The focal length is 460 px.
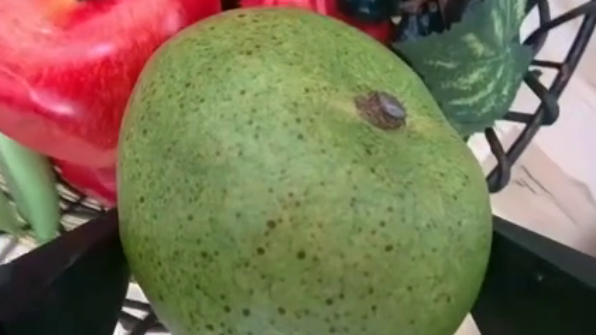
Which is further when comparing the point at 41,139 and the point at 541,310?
the point at 41,139

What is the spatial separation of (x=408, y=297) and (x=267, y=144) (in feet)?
0.107

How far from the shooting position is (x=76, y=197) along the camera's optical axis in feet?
0.637

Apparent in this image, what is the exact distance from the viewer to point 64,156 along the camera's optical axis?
0.413ft

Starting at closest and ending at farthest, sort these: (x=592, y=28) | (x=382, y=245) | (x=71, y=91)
1. (x=382, y=245)
2. (x=71, y=91)
3. (x=592, y=28)

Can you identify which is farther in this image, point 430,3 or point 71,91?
point 430,3

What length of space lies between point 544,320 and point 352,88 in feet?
0.163

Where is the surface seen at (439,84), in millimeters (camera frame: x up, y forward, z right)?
(27, 152, 45)

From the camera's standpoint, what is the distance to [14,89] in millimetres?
106

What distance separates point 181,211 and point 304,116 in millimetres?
26

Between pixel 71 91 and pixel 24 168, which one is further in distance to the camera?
pixel 24 168

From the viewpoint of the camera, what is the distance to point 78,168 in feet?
0.546

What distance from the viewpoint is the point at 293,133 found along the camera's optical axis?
0.073m

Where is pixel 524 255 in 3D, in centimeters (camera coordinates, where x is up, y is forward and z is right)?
(-1.5, 8.4, 3.9)

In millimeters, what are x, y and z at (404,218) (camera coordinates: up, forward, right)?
(-8, 73, 16)

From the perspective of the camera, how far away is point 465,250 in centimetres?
8.0

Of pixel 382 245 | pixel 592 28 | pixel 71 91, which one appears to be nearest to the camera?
pixel 382 245

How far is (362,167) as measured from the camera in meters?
0.073

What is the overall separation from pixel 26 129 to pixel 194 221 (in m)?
0.072

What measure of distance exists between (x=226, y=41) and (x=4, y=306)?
5.4 centimetres

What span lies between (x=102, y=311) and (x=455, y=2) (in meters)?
0.142

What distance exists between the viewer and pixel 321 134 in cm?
7.3

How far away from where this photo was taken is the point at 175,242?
76 mm
